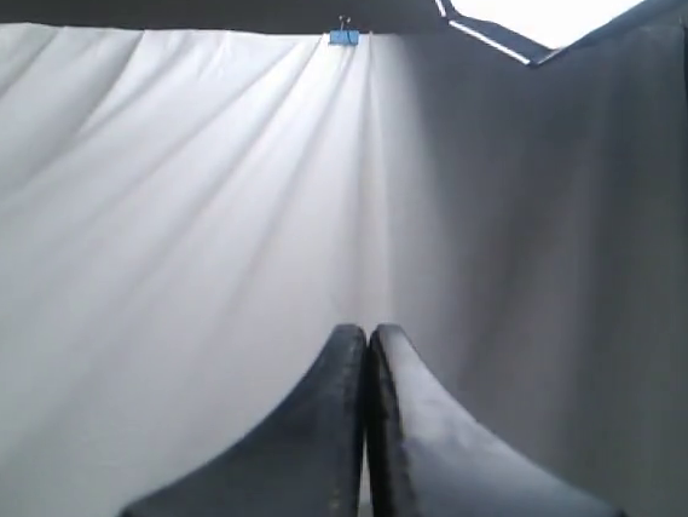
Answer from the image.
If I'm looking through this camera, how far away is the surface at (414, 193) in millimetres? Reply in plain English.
Estimated at 954 mm.
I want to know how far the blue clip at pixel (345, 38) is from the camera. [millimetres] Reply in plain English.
Somewhere near 1012 mm.
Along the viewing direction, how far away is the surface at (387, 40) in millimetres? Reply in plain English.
1017 mm, roughly.
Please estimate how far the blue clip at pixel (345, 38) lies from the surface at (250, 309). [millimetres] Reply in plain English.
~488 mm
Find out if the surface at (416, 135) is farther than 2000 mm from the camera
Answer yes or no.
No.
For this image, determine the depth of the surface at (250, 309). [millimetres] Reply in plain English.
The depth is 915 mm.
